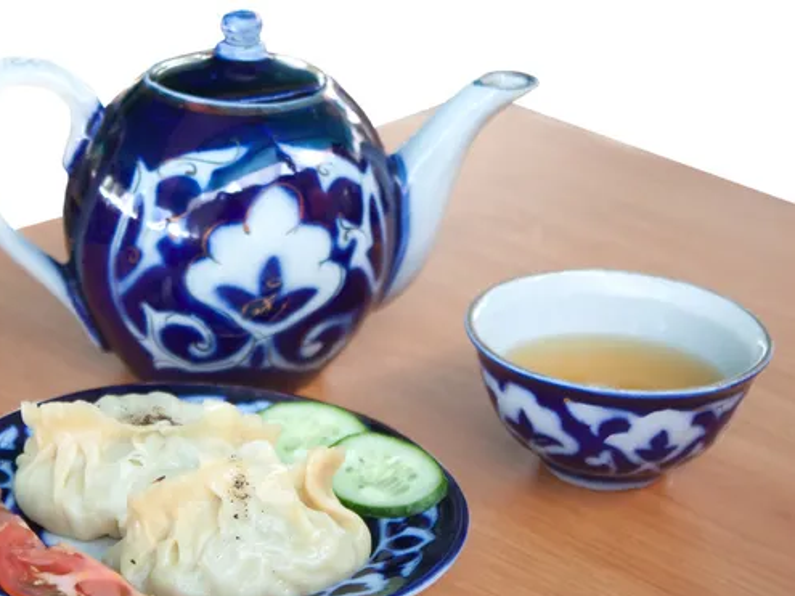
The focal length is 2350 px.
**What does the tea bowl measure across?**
10.1 centimeters

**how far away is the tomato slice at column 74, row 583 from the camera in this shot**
78.0 centimeters

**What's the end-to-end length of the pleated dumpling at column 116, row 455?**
9.1 centimeters

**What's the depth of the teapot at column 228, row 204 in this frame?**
88.1 centimeters

